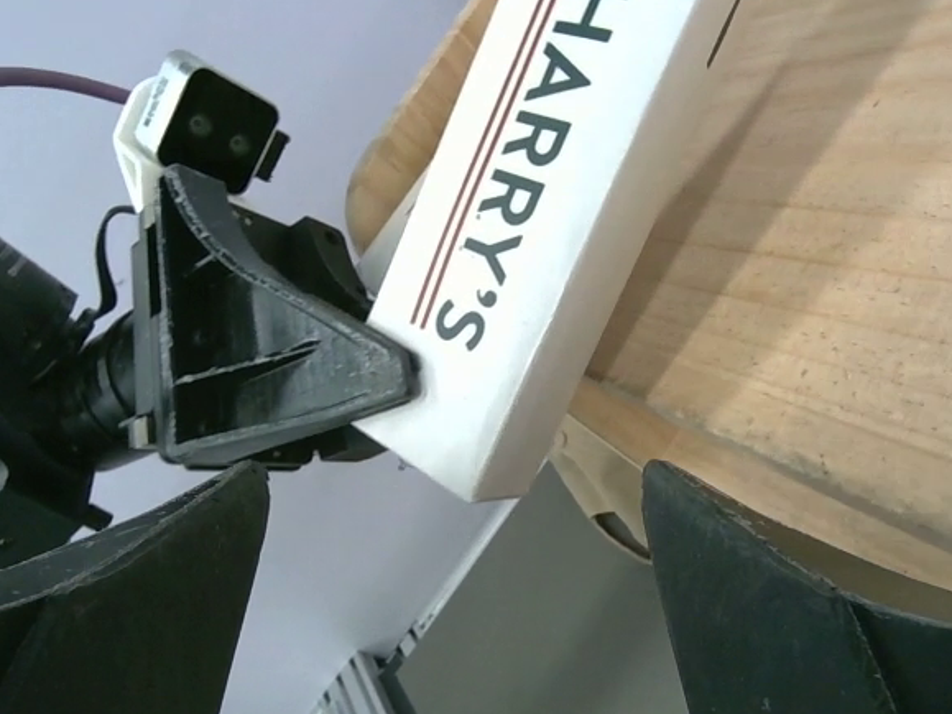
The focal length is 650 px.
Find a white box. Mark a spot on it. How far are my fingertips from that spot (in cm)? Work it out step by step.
Where the fingertips would meet: at (454, 473), depth ≈ 14.9 cm
White box: at (553, 175), depth ≈ 15.4 cm
Forward = object depth − fingertip depth = 15.4 − 14.9 = 0.5 cm
Right of the fingertips ≈ 2.4 cm
Down from the fingertips ≈ -7.0 cm
Straight-line distance = √(forward² + right² + down²) = √(0.5² + 2.4² + (-7.0)²) = 7.4 cm
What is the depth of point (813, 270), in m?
0.158
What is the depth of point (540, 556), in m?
0.734
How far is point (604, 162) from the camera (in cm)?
14.8
